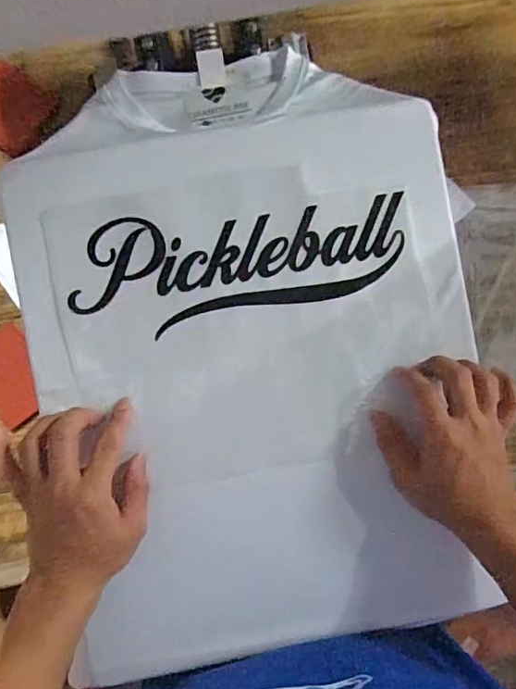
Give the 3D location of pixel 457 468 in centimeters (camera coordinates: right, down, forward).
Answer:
(15.6, 9.7, 39.3)

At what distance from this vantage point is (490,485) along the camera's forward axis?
1.279 ft

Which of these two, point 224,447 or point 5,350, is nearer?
point 224,447

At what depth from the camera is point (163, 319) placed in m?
0.452

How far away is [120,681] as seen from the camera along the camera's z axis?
0.383 meters

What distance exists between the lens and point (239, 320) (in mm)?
454

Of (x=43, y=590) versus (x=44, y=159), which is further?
(x=44, y=159)

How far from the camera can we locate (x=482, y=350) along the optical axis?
0.611 metres

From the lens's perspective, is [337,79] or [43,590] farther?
[337,79]

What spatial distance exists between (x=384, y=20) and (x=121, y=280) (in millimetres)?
446

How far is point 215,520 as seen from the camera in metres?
0.437

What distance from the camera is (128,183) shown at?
473mm

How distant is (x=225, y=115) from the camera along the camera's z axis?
51.6 centimetres

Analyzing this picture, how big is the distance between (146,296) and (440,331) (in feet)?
0.862

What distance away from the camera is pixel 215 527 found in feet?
1.428

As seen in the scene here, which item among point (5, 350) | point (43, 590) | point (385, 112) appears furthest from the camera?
point (5, 350)

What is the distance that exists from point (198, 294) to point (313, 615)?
0.968ft

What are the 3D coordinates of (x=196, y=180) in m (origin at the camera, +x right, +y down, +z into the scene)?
(-0.054, -0.141, 0.474)

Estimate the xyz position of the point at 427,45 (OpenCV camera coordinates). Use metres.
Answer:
(0.198, -0.343, 0.647)

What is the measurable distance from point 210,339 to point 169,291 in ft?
0.178

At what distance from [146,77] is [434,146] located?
0.281 meters

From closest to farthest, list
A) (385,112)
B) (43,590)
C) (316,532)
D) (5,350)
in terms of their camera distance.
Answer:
(43,590)
(316,532)
(385,112)
(5,350)

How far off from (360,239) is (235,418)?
0.193m
